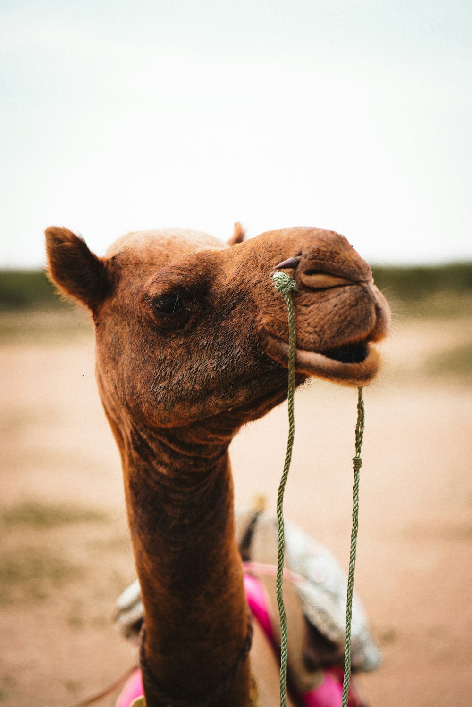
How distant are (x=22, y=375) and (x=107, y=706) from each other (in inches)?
590

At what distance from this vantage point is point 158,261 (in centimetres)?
164

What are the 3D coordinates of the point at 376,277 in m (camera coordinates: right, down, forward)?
(4.87, -2.63, 19.50)

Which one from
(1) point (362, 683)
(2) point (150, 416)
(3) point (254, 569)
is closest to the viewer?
(2) point (150, 416)

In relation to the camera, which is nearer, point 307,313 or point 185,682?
point 307,313

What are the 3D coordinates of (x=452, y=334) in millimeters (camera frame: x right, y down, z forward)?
(7426, -655, 19328)

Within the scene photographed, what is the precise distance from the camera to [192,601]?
160 centimetres

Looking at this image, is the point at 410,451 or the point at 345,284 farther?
the point at 410,451

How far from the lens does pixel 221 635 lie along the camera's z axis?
1642 mm

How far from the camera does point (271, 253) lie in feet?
4.23

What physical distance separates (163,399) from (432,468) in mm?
8014

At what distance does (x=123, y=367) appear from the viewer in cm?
162

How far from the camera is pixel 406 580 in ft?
19.1

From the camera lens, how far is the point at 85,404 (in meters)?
14.0

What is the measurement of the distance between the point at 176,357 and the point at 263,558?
1.81 m

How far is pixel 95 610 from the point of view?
18.2ft

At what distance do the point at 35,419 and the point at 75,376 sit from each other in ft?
13.9

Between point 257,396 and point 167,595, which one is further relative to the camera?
point 167,595

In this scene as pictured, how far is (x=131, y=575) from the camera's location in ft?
20.6

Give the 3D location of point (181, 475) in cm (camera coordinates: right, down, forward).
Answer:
(-15, 35, 160)

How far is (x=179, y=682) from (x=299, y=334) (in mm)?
1136

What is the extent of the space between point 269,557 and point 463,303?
22161 millimetres

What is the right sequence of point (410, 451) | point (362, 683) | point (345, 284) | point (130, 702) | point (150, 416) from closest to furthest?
point (345, 284) → point (150, 416) → point (130, 702) → point (362, 683) → point (410, 451)
